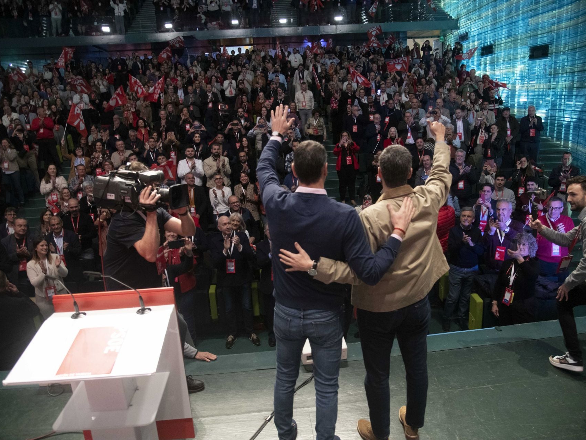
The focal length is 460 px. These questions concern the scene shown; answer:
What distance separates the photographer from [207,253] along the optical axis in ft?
21.6

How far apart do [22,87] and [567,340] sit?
40.9ft

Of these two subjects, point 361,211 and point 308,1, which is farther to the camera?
point 308,1

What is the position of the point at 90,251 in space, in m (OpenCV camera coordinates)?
(-2.70, 0.41, 6.20)

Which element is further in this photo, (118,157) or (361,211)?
(118,157)

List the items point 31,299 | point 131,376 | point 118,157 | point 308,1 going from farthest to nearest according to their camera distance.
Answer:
point 308,1 > point 118,157 > point 31,299 > point 131,376

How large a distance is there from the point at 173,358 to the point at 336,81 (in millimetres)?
9999

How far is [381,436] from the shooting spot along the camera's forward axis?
2388mm

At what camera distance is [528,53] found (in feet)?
42.7

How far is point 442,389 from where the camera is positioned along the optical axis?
117 inches

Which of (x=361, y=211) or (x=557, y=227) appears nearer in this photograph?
(x=361, y=211)

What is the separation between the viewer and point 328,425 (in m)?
2.15

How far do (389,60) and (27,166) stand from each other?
9.67 m

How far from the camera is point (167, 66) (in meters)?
12.4

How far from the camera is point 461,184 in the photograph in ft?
24.3

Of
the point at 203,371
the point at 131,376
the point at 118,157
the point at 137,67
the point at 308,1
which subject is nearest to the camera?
the point at 131,376

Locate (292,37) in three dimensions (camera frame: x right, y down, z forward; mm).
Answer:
(-28, -7956, 20251)

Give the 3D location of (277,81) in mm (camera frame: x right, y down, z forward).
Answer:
(-373, -3352, 11199)

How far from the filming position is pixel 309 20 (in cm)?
1724

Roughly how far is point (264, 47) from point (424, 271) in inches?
696

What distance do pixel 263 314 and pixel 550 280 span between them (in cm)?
327

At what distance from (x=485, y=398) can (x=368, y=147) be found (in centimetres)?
659

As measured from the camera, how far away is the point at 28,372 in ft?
5.58
